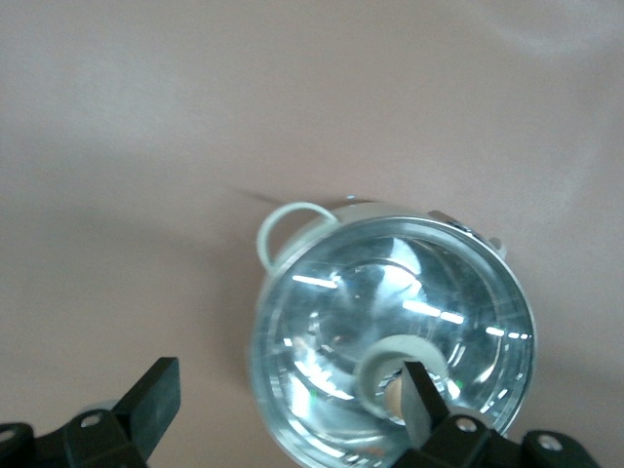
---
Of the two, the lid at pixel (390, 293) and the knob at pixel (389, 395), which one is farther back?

lid

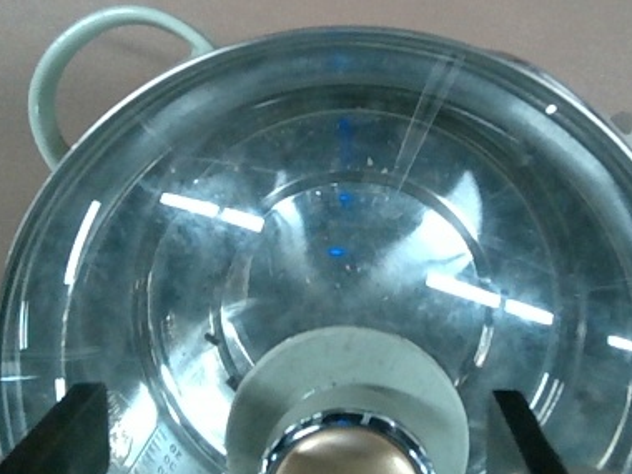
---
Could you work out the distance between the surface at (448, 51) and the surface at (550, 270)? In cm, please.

11.2

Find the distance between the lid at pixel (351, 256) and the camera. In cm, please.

30.7

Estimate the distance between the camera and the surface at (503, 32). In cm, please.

31.8

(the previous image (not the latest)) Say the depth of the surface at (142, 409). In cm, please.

11.8

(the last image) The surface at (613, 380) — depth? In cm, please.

23.7

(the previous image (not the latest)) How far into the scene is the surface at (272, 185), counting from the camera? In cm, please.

42.2

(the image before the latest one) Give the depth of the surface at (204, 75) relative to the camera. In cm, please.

40.5

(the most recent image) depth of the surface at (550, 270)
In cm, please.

26.0

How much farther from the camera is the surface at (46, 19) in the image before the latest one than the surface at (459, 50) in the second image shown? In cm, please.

20.3

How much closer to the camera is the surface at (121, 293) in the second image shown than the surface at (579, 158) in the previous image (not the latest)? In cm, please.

17.7

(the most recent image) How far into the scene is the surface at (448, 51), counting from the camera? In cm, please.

19.2

